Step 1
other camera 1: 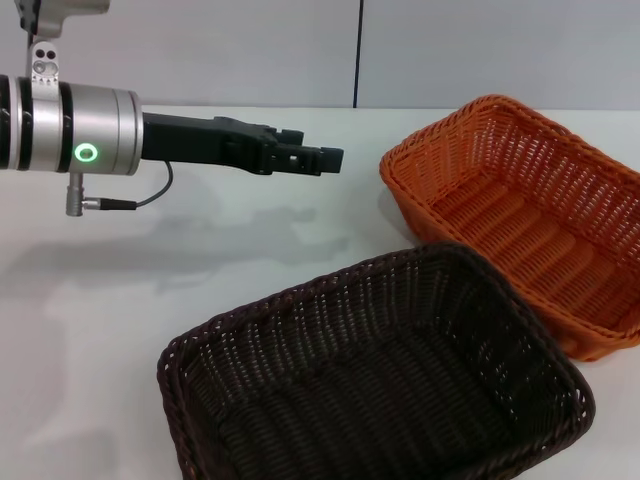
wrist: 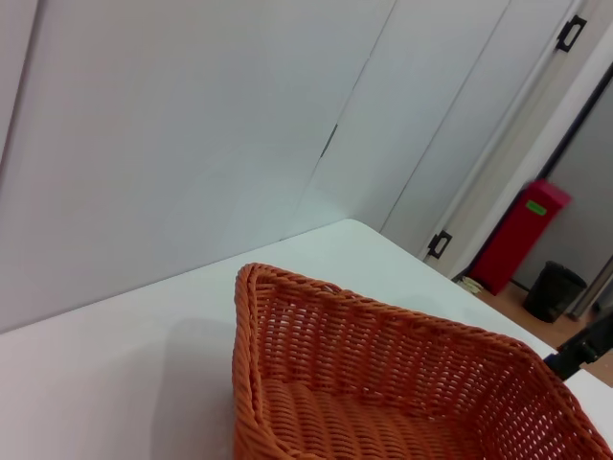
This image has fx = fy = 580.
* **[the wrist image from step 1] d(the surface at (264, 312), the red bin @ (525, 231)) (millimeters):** 2292
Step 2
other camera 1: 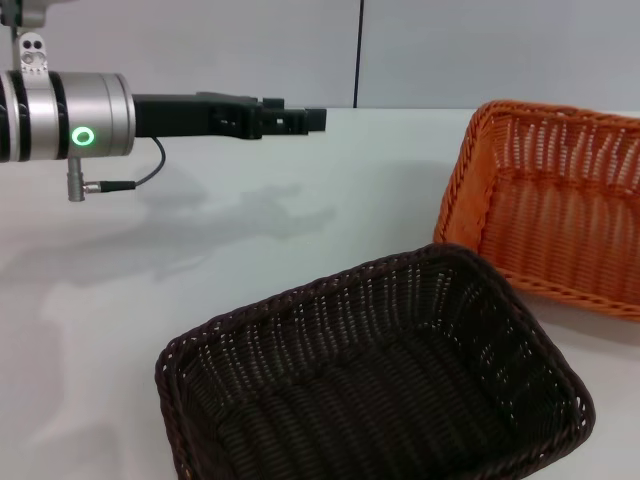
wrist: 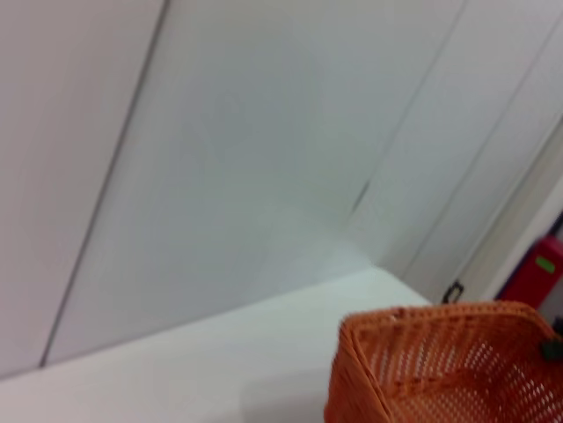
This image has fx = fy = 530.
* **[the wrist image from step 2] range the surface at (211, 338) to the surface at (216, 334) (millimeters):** 13
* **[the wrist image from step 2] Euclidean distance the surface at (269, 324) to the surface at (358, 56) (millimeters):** 320
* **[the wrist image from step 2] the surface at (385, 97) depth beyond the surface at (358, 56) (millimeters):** 87
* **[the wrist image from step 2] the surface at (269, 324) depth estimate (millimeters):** 636
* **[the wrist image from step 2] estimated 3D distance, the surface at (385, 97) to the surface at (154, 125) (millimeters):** 309
